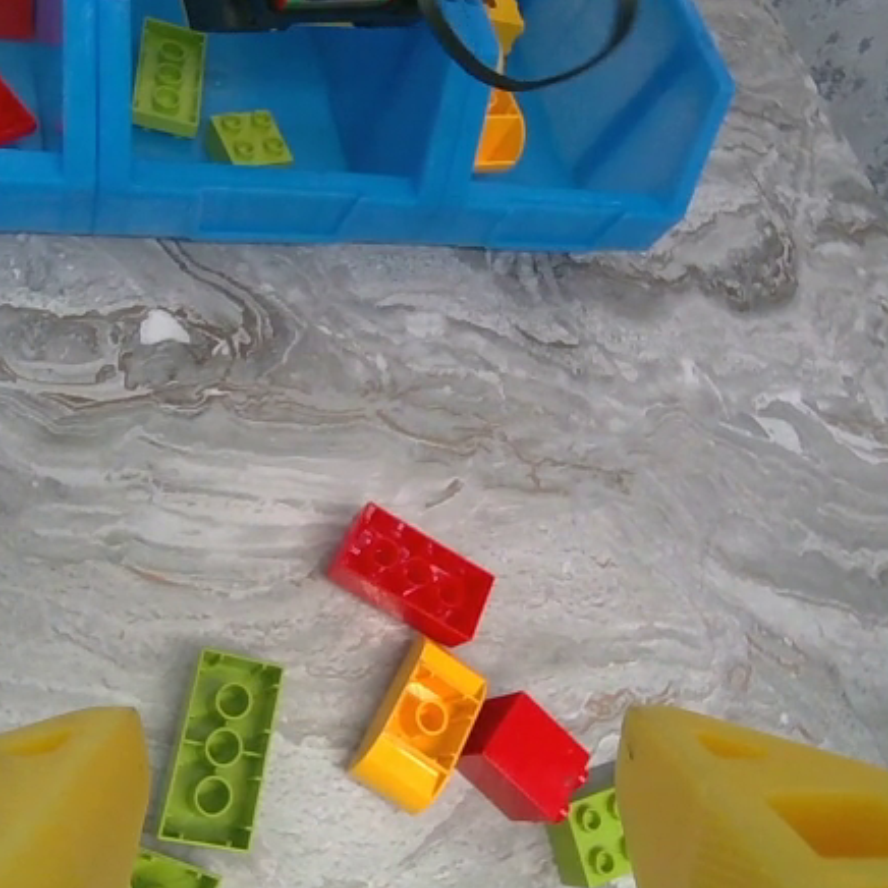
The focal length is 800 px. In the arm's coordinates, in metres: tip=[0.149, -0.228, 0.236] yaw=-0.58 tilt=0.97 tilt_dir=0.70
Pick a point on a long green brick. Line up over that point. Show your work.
Long green brick: at (220, 744)
Going straight down, the gripper lands at: (134, 814)
Gap right in the image ≈ 0.025 m
Gap up in the image ≈ 0.022 m
Image right, in the arm's axes = (cos(yaw), sin(yaw)) = (cos(-0.58), sin(-0.58)) = (0.836, -0.548)
Image up, in the arm's axes = (-sin(yaw), cos(yaw)) = (0.548, 0.836)
Move = gap right * image right + gap up * image up = 0.025 * (0.836, -0.548) + 0.022 * (0.548, 0.836) = (0.033, 0.005) m
Goal = tip + move = (0.149, -0.228) + (0.033, 0.005) = (0.182, -0.223) m
Distance to move = sqrt(0.033^2 + 0.005^2) = 0.033 m
Lined up before moving (within 0.02 m)? 0.033 >= 0.02, so no
